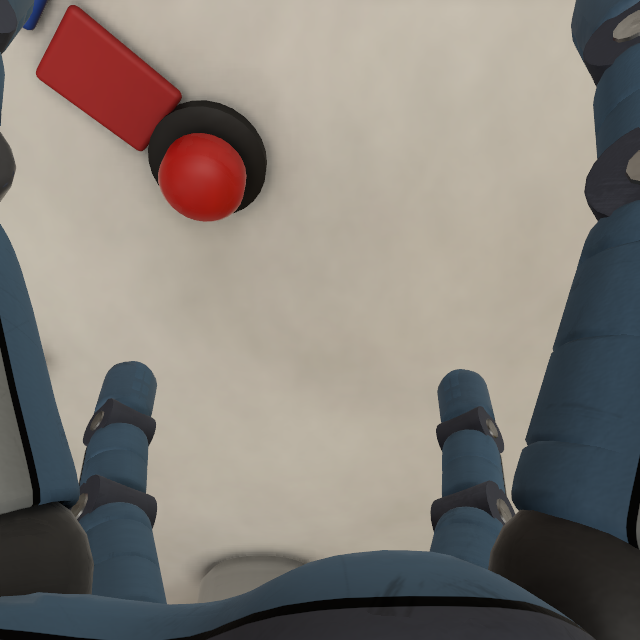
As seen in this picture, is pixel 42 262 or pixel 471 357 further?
pixel 471 357

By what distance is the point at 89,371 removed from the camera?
1.557 ft

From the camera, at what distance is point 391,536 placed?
76.8 centimetres

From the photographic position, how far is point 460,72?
28.8 cm

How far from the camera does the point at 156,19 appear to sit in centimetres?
26.6

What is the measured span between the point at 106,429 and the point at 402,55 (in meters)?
0.256

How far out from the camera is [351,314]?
1.396ft

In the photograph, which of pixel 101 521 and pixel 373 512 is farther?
pixel 373 512

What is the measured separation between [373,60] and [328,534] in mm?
683

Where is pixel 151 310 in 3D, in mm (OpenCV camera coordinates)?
(-146, -8, 419)

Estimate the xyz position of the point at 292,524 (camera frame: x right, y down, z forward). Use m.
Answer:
(-0.042, 0.310, 0.731)

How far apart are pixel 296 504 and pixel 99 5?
0.610 m

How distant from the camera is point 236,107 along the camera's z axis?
300mm

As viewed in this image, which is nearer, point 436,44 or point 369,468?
point 436,44

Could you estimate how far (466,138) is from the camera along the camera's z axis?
316 mm

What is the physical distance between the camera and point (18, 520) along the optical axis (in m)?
0.044

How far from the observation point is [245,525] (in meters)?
0.731

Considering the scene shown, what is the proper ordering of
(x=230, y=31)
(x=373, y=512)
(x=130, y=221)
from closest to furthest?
1. (x=230, y=31)
2. (x=130, y=221)
3. (x=373, y=512)

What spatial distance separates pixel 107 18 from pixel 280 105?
104 millimetres

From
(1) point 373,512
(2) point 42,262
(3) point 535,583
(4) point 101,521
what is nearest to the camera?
(3) point 535,583

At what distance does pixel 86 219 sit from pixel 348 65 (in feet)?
0.705

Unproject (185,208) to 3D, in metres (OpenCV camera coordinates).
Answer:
(-0.083, -0.069, 0.297)

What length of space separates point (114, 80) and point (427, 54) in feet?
0.599
